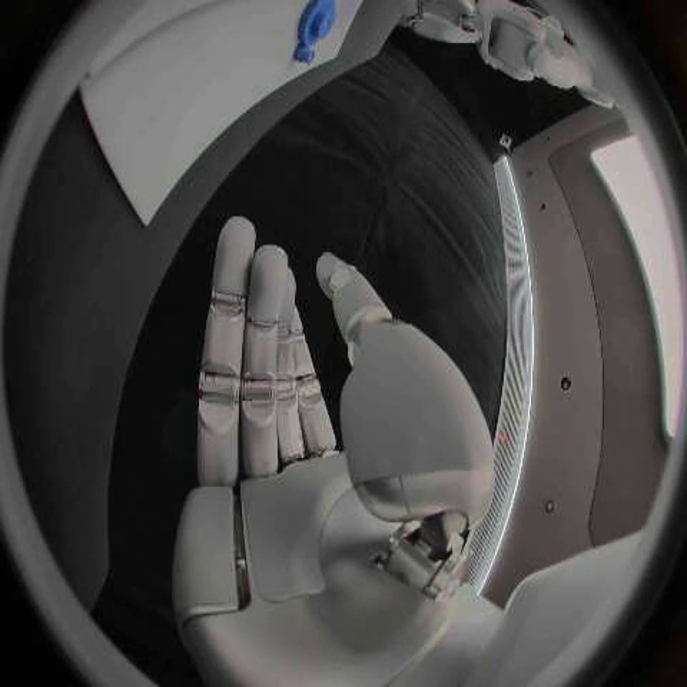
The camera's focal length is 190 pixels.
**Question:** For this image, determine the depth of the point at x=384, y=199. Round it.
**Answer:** The camera sees the point at x=384, y=199 at a depth of 0.74 m.

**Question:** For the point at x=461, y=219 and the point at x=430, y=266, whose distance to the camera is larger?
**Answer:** In terms of distance to the camera, between the point at x=461, y=219 and the point at x=430, y=266 the larger belongs to the point at x=461, y=219.

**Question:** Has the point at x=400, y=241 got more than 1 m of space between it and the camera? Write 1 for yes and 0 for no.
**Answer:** 0

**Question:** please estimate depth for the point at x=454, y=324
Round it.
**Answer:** Along the camera's viewing axis, the point at x=454, y=324 is 0.92 m out.

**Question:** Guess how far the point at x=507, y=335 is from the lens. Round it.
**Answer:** The z-distance from the camera to the point at x=507, y=335 is 1.23 m.

